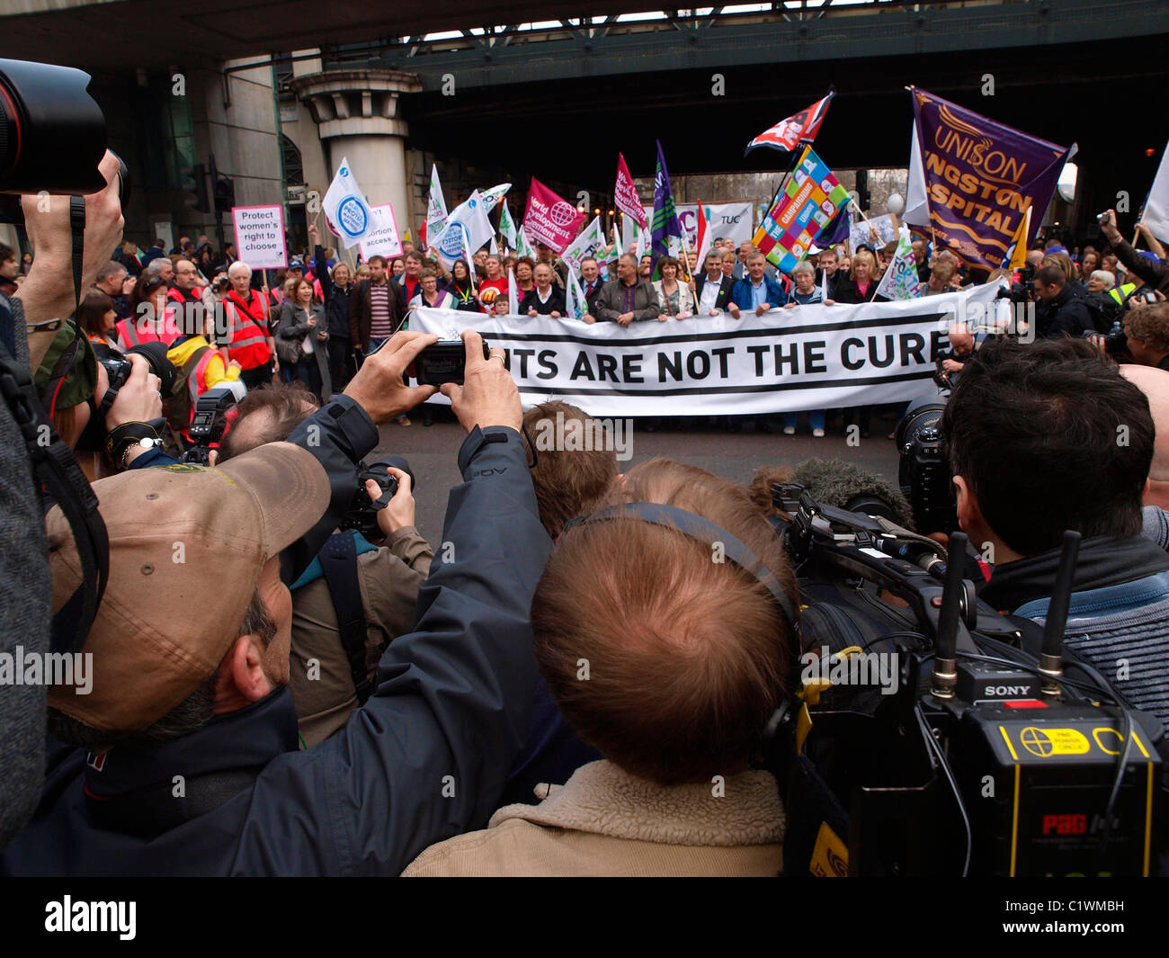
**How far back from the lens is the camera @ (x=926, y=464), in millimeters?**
1232 millimeters

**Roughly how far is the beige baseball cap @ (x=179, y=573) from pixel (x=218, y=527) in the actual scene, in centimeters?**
4 centimeters

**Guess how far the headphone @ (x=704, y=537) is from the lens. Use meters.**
0.72 meters

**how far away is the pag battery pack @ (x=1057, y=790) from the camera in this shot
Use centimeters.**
62 centimeters

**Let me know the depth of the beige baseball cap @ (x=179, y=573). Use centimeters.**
72 centimeters

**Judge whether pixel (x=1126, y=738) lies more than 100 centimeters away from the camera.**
no

